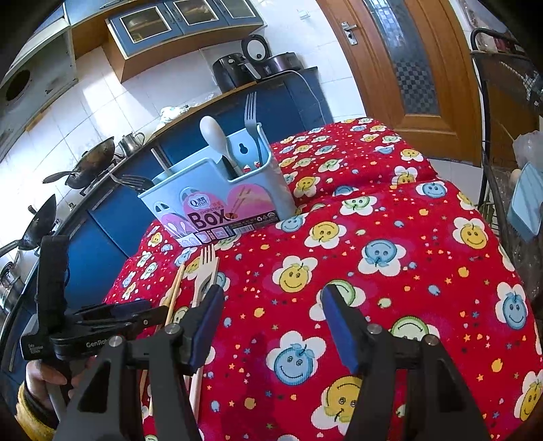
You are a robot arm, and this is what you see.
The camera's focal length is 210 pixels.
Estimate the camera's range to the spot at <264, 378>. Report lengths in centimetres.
11 cm or so.
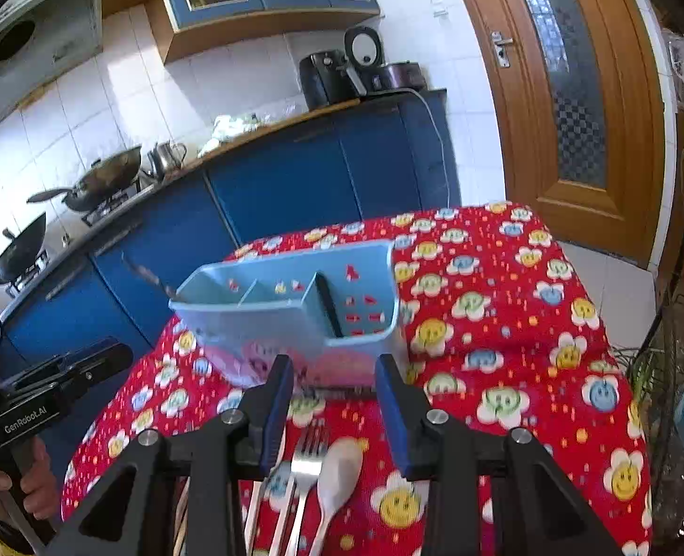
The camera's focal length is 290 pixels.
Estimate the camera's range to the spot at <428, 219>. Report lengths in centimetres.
44 cm or so.
